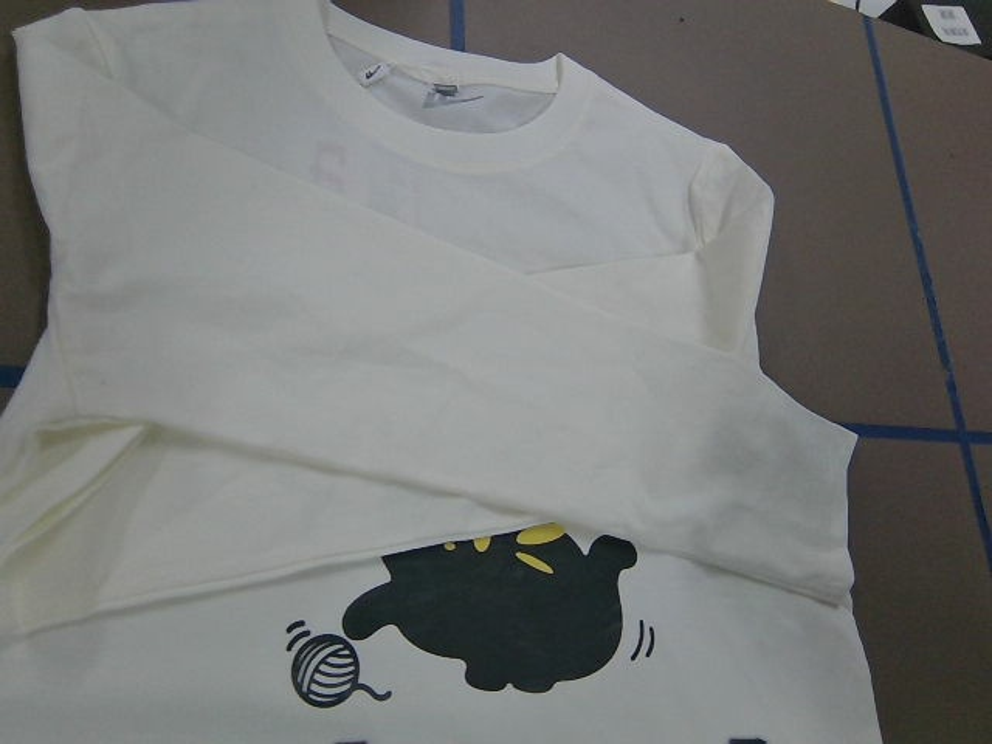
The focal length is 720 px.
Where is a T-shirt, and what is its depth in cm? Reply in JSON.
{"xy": [394, 388], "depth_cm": 38.0}
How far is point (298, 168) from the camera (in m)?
0.399
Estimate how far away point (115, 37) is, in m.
0.380
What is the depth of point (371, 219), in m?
0.407
